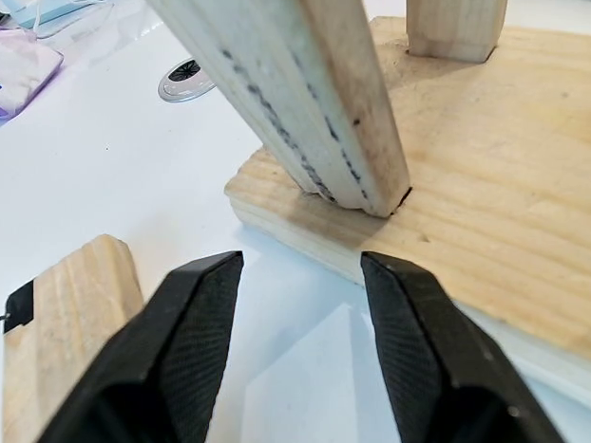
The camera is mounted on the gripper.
### What distance separates pixel x=423, y=242 from pixel x=34, y=421, in m?
0.159 m

### Let me know the depth of pixel x=423, y=242. Give it in m.
0.099 m

### Which one is closer to the lens, pixel x=276, y=98 or pixel x=34, y=421, in this image?
pixel x=276, y=98

### distance pixel x=467, y=331 and pixel x=572, y=269
Give it in m.
0.054 m

### Report the point-to-point distance between pixel x=276, y=98 and pixel x=355, y=173. Give it in m.
0.033 m

### Camera-to-pixel x=428, y=101 range, in m?
0.137 m

### What's the distance from my viewpoint to pixel x=467, y=331, in m?
0.055 m

